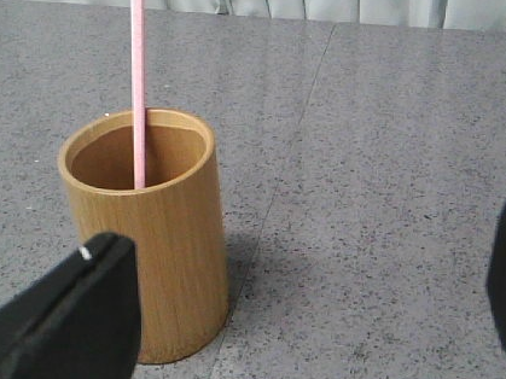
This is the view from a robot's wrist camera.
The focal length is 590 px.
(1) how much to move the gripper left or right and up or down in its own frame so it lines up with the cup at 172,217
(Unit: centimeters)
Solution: 6.9 cm left and 8.9 cm down
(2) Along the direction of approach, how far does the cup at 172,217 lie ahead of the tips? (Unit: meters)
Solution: 0.168 m
